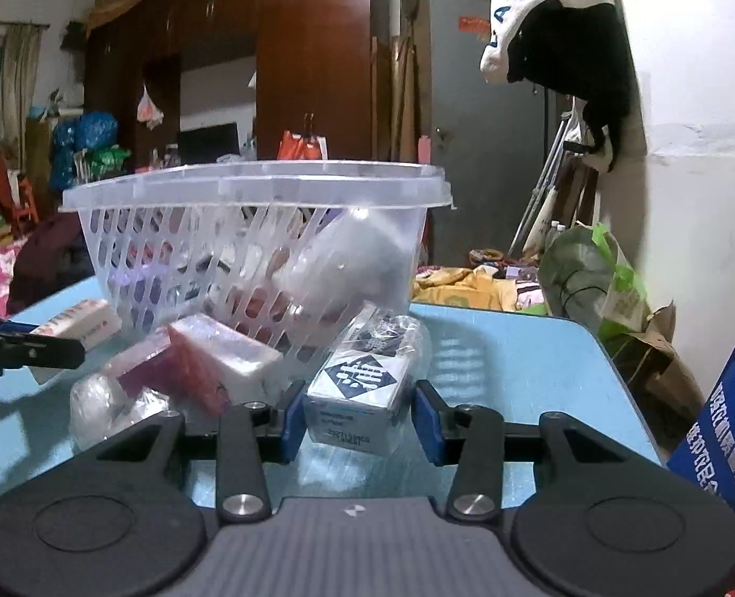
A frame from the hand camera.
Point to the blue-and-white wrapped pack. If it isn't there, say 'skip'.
<365, 371>
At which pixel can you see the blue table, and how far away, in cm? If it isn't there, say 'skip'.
<514, 354>, 28.6 cm
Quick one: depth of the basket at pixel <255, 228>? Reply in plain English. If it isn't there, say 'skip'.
Close to 21.5 cm.
